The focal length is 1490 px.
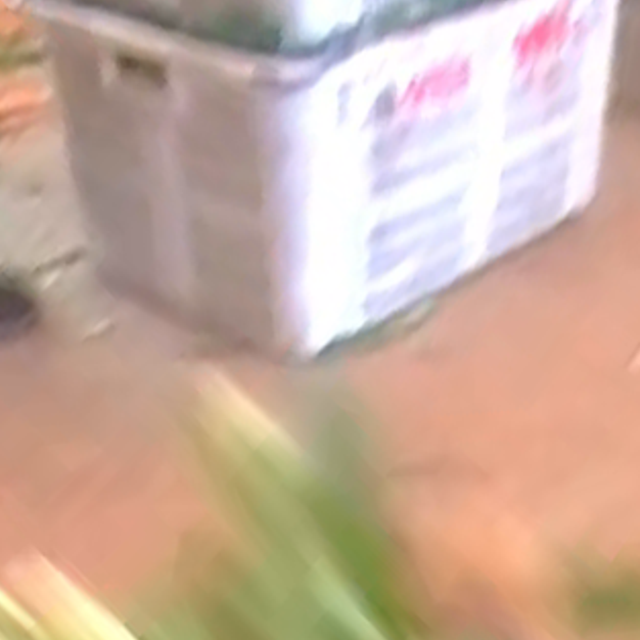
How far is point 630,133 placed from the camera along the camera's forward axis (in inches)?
82.37

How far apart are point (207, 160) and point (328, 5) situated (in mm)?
225

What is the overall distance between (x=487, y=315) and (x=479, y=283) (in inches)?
2.59

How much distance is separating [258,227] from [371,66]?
9.16 inches

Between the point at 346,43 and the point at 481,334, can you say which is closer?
the point at 346,43

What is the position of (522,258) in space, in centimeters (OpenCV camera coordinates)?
(24.2, -7.4, 177.0)

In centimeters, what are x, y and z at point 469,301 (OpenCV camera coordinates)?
(17.1, -2.1, 169.4)

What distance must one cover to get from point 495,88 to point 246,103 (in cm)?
31.4

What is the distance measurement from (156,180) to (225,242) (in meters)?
0.100

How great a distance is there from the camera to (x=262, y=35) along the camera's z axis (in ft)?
4.778

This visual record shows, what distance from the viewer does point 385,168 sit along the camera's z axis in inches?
62.05

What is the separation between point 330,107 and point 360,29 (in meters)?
0.083

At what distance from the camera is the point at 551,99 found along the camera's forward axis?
1702 mm

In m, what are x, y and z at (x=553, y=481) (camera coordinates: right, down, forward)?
(0.216, 0.150, 1.370)

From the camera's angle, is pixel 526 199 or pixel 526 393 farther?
pixel 526 199

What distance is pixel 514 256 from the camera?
5.779 feet

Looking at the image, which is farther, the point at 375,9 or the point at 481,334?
the point at 481,334

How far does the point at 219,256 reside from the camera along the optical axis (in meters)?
1.655

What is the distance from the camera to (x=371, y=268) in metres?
1.616

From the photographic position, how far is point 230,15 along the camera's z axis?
5.173 feet

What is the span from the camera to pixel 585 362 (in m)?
1.570
